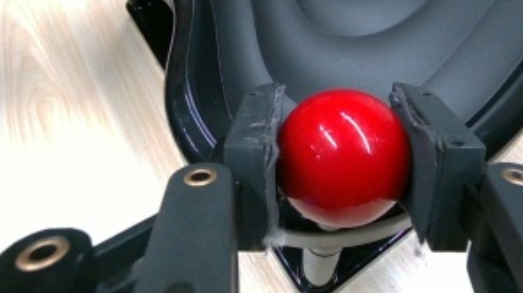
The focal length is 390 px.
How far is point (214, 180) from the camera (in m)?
0.07
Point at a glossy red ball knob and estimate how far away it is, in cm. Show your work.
Location: (341, 154)
Opposite edges: (344, 90), (344, 216)
Span in pixels = 216 - 90 = 126 px
Real span ≈ 2.9 cm
Distance from the camera = focal length · real span / span in pixels = 390 · 2.9 / 126 = 9.0 cm
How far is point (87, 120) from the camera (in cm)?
25.6
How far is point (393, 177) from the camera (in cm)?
8.5
